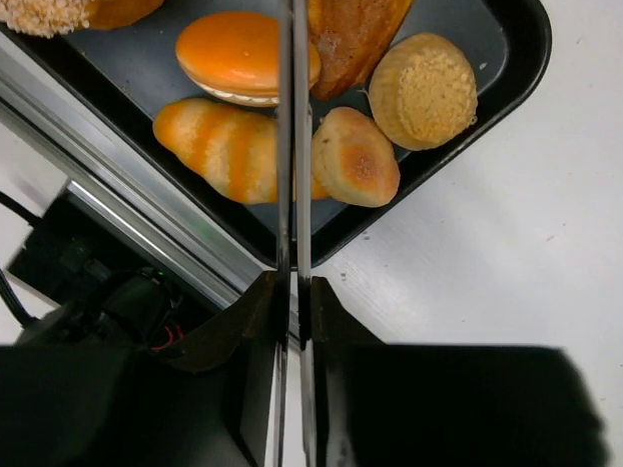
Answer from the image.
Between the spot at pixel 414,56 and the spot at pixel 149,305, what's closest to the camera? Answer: The spot at pixel 414,56
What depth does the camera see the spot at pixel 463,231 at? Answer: About 30.5 cm
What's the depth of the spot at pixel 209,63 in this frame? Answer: About 21.7 cm
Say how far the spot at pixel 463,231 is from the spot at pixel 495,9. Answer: About 15.0 cm
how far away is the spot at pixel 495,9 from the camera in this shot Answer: About 23.8 cm
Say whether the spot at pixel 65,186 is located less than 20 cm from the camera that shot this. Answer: No
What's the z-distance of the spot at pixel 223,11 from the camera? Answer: About 24.8 cm
